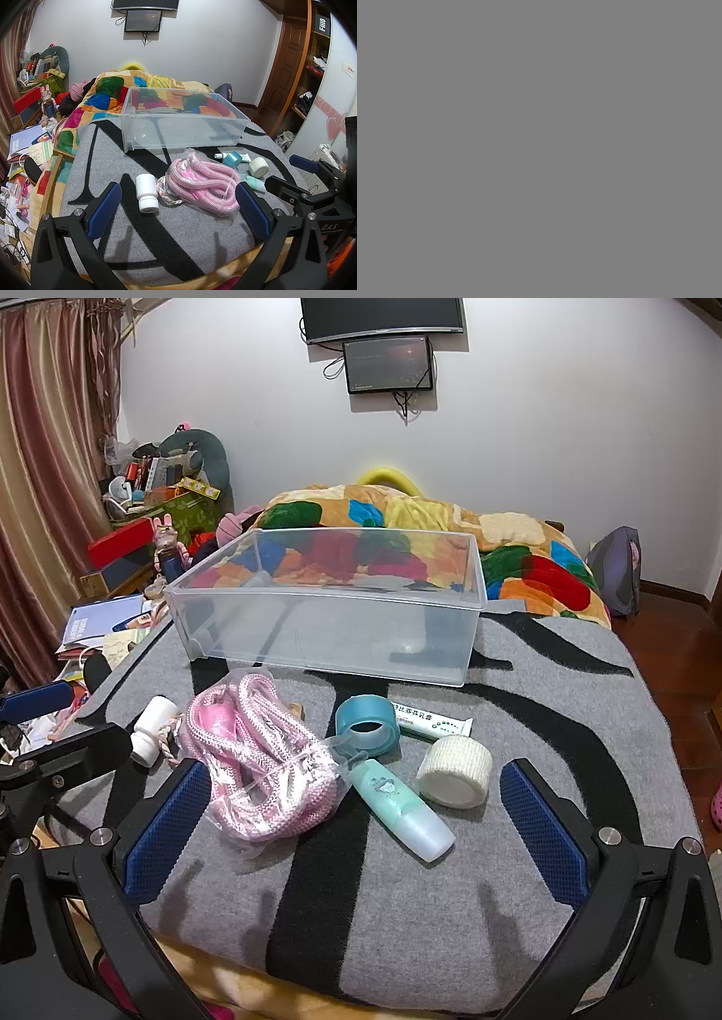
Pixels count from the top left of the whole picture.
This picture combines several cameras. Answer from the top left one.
In camera coordinates, the white pill bottle near [146, 192] has a depth of 6 inches.
In camera coordinates, the grey blanket near [200, 241] has a depth of 6 inches.
In camera coordinates, point [210, 121] has a depth of 10 inches.
In camera coordinates, point [219, 216] has a depth of 7 inches.
In camera coordinates, point [85, 106] has a depth of 21 inches.
